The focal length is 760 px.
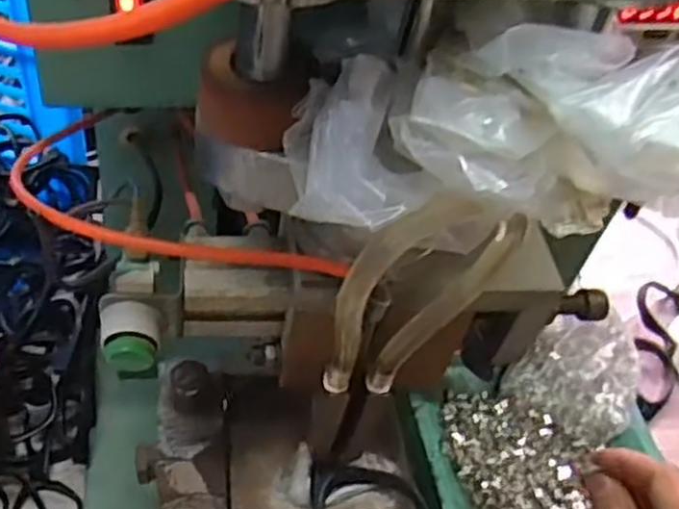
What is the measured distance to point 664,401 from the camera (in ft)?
2.08

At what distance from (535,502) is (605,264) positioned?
32.6cm

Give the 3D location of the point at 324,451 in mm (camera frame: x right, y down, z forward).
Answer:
(-8, 82, 318)

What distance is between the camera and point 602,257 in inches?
30.07

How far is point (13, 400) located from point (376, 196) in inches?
17.05

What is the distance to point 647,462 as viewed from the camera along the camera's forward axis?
1.403 ft

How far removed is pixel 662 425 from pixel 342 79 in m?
0.52

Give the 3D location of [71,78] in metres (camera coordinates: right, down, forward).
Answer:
(-0.097, -0.064, 0.264)

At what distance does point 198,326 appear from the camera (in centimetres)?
28.2

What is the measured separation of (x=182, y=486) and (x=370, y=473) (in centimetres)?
8.1

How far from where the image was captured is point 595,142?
17.5 cm

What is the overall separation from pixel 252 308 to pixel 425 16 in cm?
12.0

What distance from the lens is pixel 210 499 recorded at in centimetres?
32.4

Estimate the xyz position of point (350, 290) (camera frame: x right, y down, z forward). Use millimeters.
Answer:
(2, 10, 226)

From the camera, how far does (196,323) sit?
282 millimetres

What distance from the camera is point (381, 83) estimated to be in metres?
0.21

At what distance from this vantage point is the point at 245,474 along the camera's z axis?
12.99 inches
